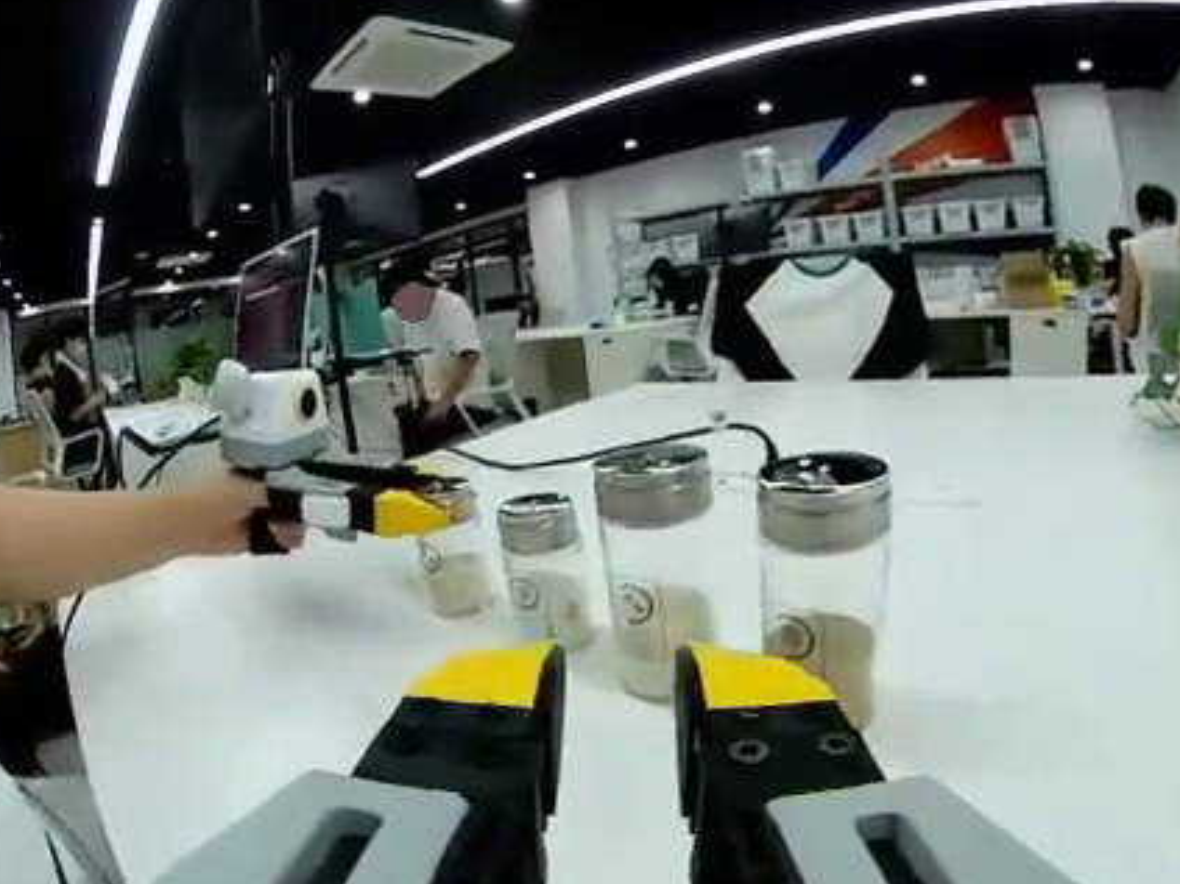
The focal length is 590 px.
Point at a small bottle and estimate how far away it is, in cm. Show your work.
Pixel: (542, 534)
Edges: (508, 578), (583, 566)
Span in the image = √((583 − 508)² + (578 − 566)²) = 76 px
Physical span ≈ 4.2 cm
Distance = focal length × physical span / span in the image = 590 × 4.2 / 76 = 32.6 cm
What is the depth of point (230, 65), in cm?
65.3
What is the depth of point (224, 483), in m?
0.343
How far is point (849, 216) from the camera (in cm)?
476.9
